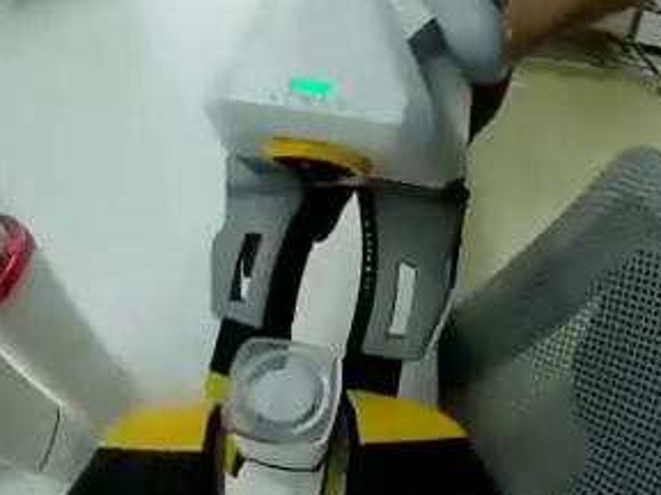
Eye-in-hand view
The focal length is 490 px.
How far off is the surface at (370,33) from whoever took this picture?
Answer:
roughly 10.7 centimetres
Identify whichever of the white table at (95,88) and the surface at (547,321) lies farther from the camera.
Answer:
the white table at (95,88)
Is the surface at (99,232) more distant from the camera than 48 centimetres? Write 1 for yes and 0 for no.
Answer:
0
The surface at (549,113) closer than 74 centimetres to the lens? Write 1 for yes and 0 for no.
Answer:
0
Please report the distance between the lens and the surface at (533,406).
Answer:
roughly 24.6 centimetres
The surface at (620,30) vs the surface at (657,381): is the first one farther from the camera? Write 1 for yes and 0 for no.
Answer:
1
